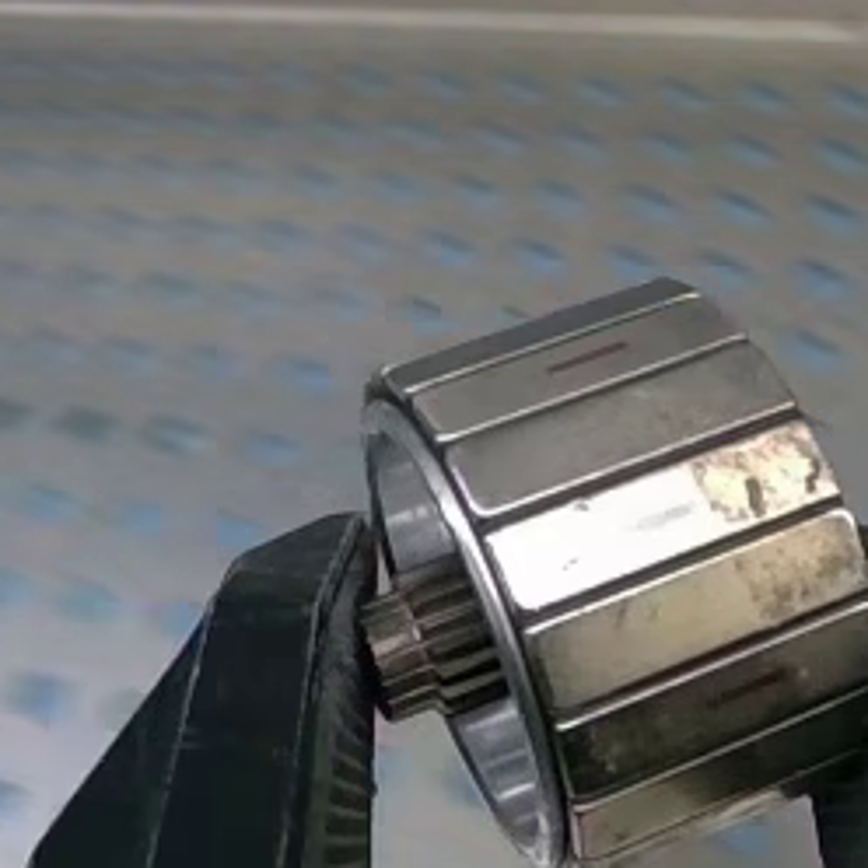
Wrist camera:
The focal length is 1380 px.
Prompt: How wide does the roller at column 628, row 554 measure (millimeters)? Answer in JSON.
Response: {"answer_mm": 31}

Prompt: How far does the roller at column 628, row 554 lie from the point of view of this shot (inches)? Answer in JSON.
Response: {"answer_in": 3.1}

